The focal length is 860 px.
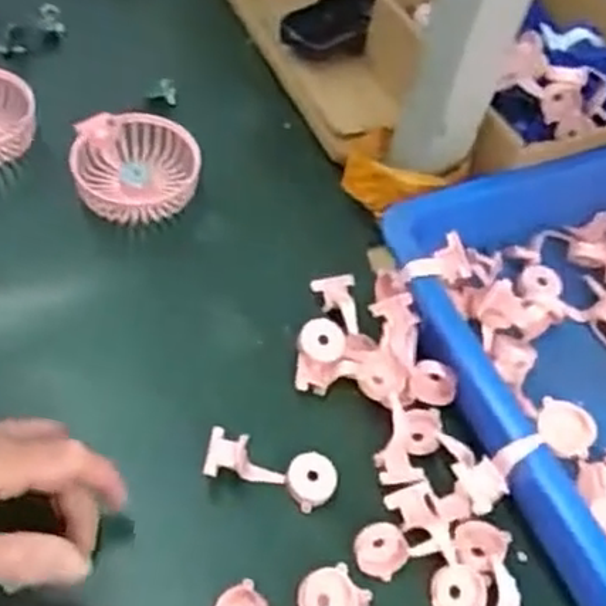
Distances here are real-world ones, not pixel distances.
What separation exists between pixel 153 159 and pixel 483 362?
0.972 feet

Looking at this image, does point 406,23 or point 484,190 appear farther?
point 406,23

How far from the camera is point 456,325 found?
513mm

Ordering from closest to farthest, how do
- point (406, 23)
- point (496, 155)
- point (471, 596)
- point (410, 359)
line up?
point (471, 596), point (410, 359), point (496, 155), point (406, 23)

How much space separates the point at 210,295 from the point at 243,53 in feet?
0.864

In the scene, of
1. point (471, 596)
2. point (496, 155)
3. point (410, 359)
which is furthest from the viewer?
point (496, 155)

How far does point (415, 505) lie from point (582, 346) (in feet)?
0.581

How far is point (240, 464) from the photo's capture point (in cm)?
50.0

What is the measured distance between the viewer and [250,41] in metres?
0.744

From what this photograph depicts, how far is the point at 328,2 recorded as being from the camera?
739 mm

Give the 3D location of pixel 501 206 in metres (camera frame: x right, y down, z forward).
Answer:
(0.137, -0.067, 0.585)

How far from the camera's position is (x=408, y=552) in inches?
18.81

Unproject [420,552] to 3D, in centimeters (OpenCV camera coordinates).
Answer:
(6.4, 13.6, 47.7)

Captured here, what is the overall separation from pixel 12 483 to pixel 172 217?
0.807 feet

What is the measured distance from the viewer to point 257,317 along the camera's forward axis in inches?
22.63

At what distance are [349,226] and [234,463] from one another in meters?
0.210

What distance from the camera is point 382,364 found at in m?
0.534

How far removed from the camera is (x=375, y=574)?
19.21 inches

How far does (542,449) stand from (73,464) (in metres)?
0.245

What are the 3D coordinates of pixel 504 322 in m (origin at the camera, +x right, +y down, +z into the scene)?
(0.127, 0.012, 0.542)

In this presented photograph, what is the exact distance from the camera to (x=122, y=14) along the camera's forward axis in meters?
0.775

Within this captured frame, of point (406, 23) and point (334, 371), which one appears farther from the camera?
point (406, 23)

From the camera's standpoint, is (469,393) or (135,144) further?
(135,144)
